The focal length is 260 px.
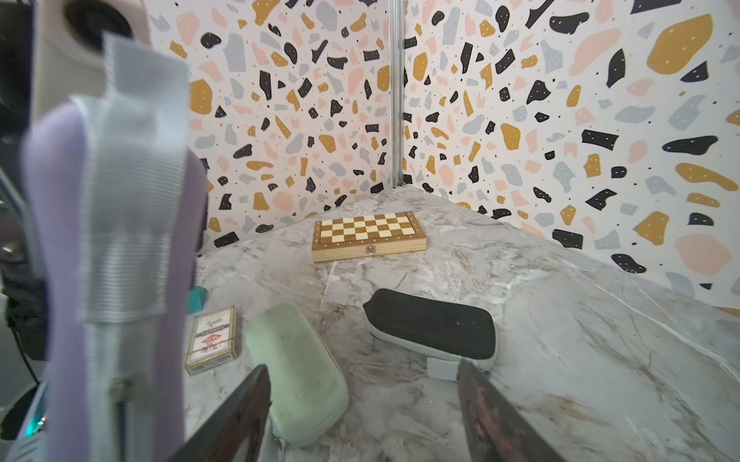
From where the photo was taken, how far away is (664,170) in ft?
1.365

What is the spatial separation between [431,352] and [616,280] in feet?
1.248

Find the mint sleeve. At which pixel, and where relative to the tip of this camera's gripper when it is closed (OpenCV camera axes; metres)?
[300,372], offset (-0.074, 0.103, 0.202)

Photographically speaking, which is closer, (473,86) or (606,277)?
(606,277)

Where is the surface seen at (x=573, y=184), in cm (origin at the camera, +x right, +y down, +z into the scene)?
(42.1, -8.3, 52.1)

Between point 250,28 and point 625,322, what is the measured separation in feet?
2.803

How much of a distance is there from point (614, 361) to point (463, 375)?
1.263 feet

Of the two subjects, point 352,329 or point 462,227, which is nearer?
point 352,329

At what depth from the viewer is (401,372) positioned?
33.6 centimetres

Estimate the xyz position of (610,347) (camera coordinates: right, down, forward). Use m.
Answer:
(0.328, 0.147, 0.345)

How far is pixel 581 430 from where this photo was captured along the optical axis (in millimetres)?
270

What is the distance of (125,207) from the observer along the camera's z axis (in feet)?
0.240

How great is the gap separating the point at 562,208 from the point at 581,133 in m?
0.143

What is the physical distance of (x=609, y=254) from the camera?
1.659 ft

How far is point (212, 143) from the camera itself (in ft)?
1.990

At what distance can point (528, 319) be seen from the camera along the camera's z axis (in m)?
0.391

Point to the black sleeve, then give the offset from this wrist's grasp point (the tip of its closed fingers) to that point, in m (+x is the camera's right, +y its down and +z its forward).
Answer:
(430, 328), offset (0.085, 0.070, 0.241)

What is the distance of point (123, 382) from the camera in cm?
8.1

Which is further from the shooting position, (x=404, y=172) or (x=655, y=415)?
(x=404, y=172)
